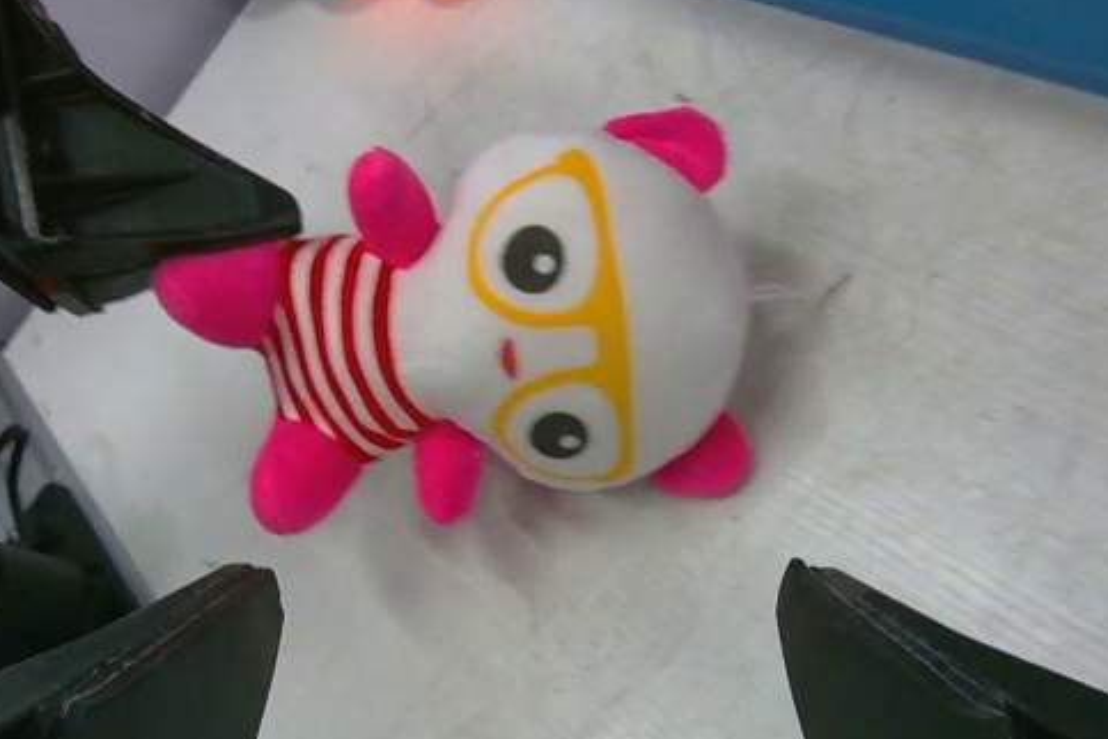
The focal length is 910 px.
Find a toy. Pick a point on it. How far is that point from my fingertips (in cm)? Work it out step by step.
Where the fingertips would meet: at (512, 572), depth ≈ 14.9 cm
Toy: at (558, 329), depth ≈ 27.2 cm
Ahead = object depth - fingertip depth = 27.2 - 14.9 = 12.3 cm
Right of the fingertips ≈ 1.2 cm
Down from the fingertips ≈ -5.7 cm
Total distance = √(ahead² + right² + down²) = √(12.3² + 1.2² + (-5.7)²) = 13.6 cm
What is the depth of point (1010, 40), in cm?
31.2
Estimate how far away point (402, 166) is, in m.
0.284
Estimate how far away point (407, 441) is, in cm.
32.2
